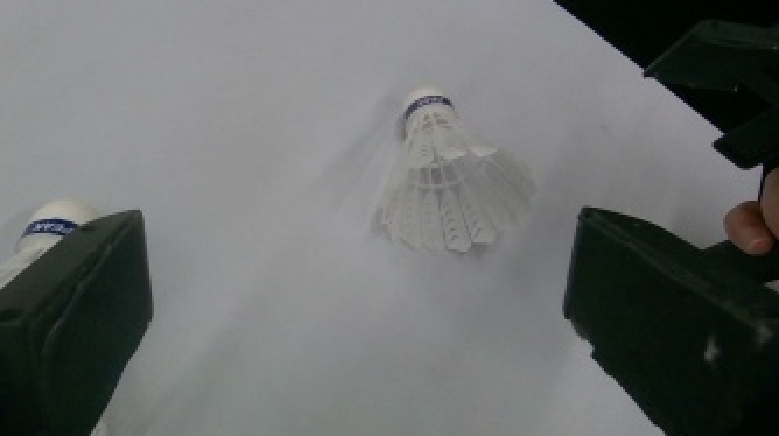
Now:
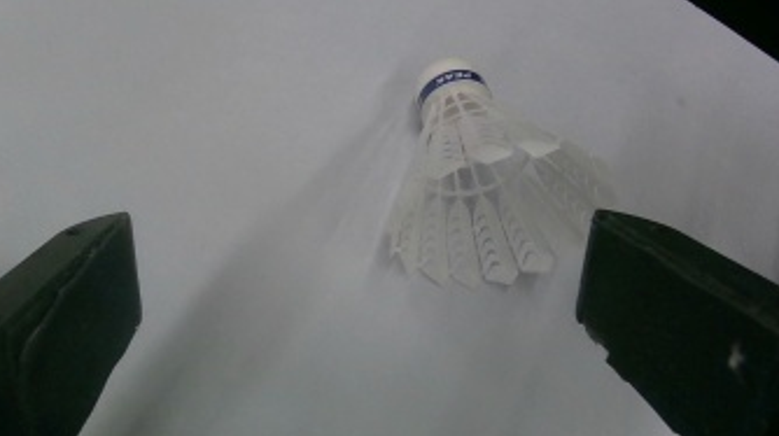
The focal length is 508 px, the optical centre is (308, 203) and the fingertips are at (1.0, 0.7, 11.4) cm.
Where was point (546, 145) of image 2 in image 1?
[492, 150]
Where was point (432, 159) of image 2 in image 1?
[412, 157]
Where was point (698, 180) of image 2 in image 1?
[612, 187]
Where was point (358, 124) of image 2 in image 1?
[358, 131]
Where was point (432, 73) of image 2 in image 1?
[415, 96]
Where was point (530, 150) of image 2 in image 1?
[482, 154]
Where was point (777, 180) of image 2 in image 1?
[673, 191]
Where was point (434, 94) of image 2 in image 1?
[416, 112]
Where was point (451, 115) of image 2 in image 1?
[427, 127]
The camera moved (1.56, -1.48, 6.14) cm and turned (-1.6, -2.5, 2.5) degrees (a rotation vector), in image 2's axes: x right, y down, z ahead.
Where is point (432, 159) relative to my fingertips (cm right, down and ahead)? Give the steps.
Match in image 1: (412, 157)
Lens distortion: small
With the camera's turn undone = (412, 157) rotated by (1.6, 2.5, -2.5) degrees = (433, 137)
Disparity in y = 137 - 159 = -22 px
Pixels from centre = 137 - 203 = -66 px
Depth = (focal length * move down - pixels from centre * move ahead) / disparity = (508 * (-1.48) - (-66) * 6.14) / (-22) = (-751.84 - (-405.24)) / (-22) = -346.6 / (-22) = 15.8 cm
Right of the camera = (x - centre x) * depth / focal length = (432 - 308) * 15.8 / 508 = 3.9 cm
Down from the camera = (y - centre y) * depth / focal length = (159 - 203) * 15.8 / 508 = -1.4 cm
From the fingertips = (right, down, depth) - fingertips = (3.9, -1.4, 15.8) - (1.0, 0.7, 11.4) = (2.9, -2.1, 4.4) cm
Is that point where the fingertips would close? no
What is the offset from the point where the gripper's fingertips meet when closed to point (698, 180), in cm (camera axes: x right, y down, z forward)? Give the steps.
Match in image 1: (612, 187)
Lens distortion: small
With the camera's turn undone = (612, 187) rotated by (1.6, 2.5, -2.5) degrees = (642, 158)
Disparity in x = 642 - 698 = -56 px
Pixels from centre = 642 - 308 = 334 px
Depth = (focal length * move right - pixels from centre * move ahead) / disparity = (508 * 1.56 - 334 * 6.14) / (-56) = (792.48 - 2050.76) / (-56) = -1258.28 / (-56) = 22.5 cm
Right of the camera: about 17.5 cm
Down from the camera: about -1.0 cm
From the fingertips = (right, down, depth) - fingertips = (17.5, -1.0, 22.5) - (1.0, 0.7, 11.4) = (16.5, -1.7, 11.1) cm
Is that point where the fingertips would close? no
